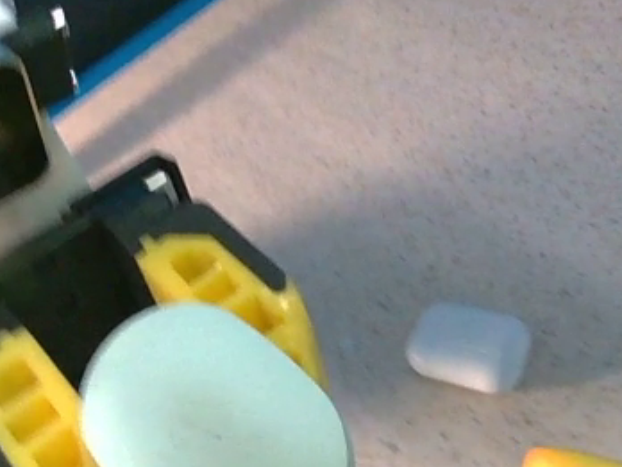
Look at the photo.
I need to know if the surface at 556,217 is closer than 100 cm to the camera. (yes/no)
yes
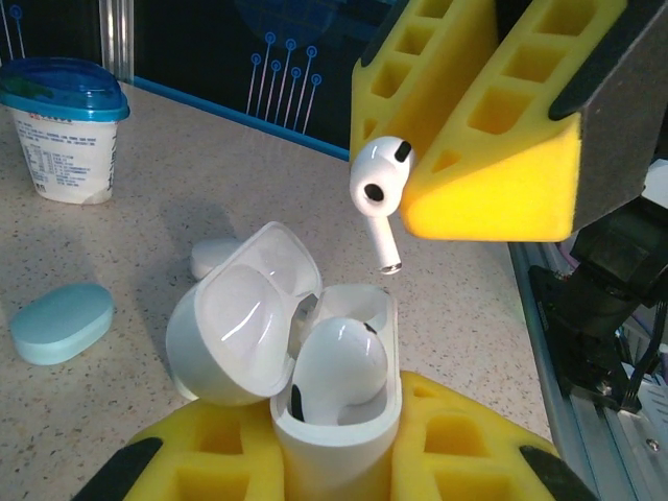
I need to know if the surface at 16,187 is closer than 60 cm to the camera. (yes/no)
yes
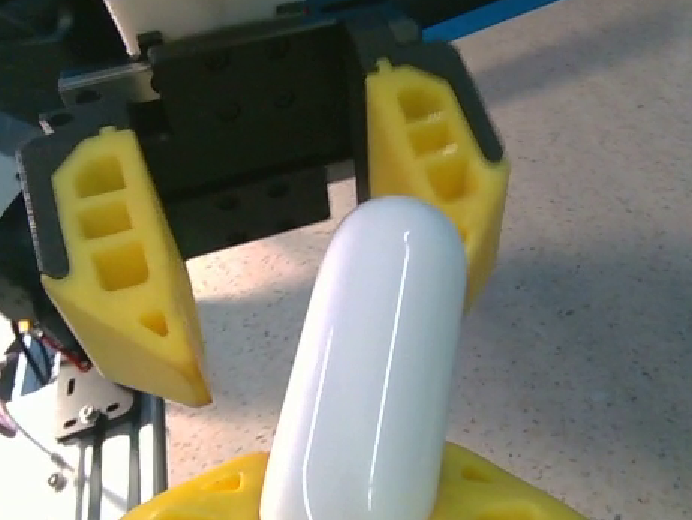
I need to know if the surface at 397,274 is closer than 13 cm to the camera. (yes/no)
yes
